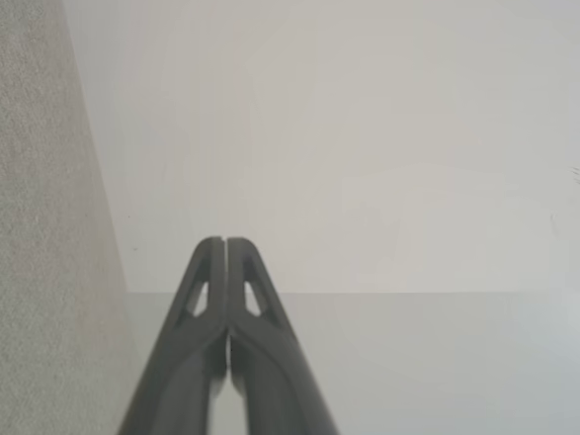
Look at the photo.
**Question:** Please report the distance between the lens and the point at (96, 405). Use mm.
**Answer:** 361 mm

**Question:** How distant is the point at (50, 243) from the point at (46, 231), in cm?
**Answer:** 0.9 cm

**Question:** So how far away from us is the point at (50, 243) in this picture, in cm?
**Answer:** 28.1 cm

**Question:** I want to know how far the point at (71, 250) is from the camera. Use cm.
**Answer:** 31.2 cm

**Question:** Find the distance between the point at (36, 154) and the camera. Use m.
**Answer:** 0.263 m

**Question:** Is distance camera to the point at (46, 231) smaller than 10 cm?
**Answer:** no

